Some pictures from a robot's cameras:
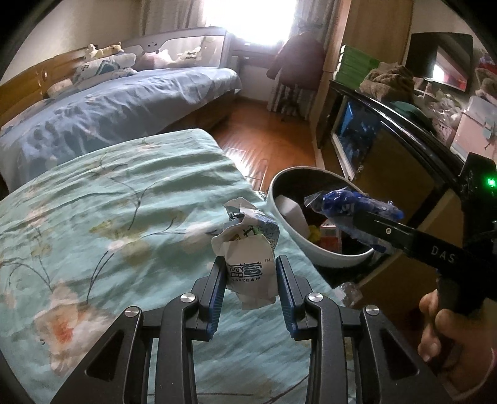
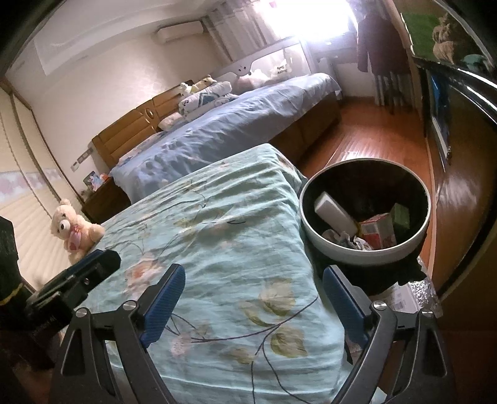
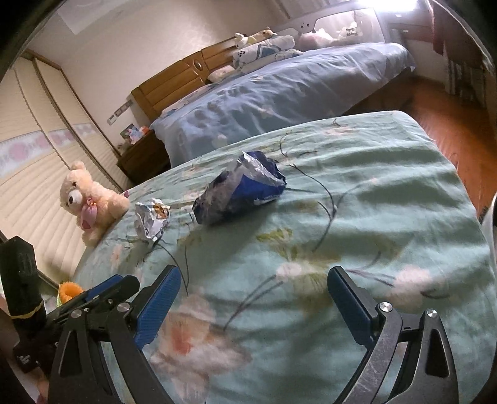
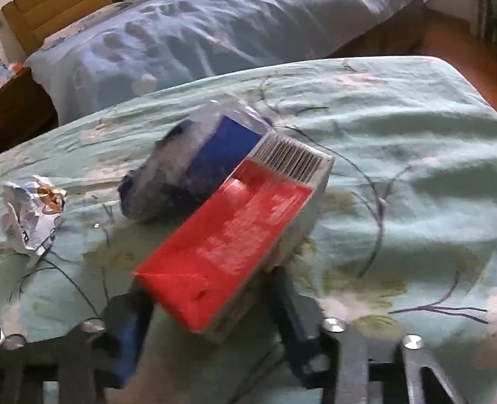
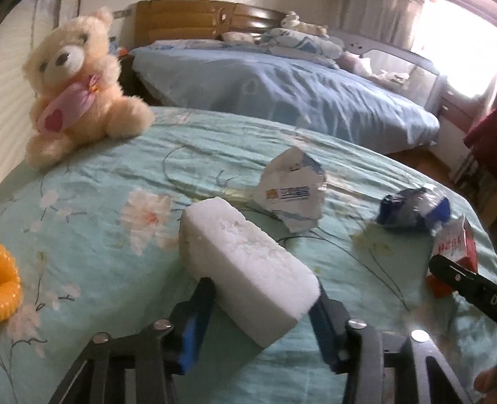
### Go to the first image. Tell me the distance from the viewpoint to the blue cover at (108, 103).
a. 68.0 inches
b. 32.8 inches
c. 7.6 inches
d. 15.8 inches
d. 15.8 inches

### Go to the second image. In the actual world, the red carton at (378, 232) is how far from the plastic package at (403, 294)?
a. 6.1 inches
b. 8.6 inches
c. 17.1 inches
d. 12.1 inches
b. 8.6 inches

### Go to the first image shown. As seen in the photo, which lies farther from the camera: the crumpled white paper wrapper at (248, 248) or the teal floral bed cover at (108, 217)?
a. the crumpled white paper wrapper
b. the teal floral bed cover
b. the teal floral bed cover

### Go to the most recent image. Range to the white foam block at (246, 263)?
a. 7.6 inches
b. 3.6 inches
b. 3.6 inches

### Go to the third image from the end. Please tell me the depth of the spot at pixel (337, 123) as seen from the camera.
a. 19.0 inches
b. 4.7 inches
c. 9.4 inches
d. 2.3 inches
c. 9.4 inches

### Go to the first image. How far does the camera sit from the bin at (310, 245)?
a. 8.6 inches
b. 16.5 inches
a. 8.6 inches

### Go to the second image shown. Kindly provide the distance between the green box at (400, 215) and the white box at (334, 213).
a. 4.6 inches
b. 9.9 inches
a. 4.6 inches

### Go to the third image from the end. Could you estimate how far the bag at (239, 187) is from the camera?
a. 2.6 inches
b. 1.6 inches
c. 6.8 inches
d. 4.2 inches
c. 6.8 inches

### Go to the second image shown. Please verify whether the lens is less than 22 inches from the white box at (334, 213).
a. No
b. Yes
b. Yes

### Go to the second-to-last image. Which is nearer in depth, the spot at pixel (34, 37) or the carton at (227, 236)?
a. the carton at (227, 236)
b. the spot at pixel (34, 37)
a. the carton at (227, 236)

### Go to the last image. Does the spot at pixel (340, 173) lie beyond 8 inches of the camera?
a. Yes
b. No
a. Yes

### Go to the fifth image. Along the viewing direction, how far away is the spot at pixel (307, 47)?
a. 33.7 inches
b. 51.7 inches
b. 51.7 inches

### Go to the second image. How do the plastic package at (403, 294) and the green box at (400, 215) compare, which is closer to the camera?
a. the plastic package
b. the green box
b. the green box

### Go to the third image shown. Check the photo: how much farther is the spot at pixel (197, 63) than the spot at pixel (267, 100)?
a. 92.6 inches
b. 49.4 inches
b. 49.4 inches

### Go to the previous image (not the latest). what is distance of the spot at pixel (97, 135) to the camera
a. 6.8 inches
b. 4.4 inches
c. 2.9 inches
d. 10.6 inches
d. 10.6 inches

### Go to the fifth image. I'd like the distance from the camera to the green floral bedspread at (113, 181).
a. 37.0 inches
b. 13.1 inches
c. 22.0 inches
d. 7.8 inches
d. 7.8 inches

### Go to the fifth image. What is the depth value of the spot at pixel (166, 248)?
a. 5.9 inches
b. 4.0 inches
a. 5.9 inches

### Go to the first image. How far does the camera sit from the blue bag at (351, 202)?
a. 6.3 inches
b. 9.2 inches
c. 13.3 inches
a. 6.3 inches

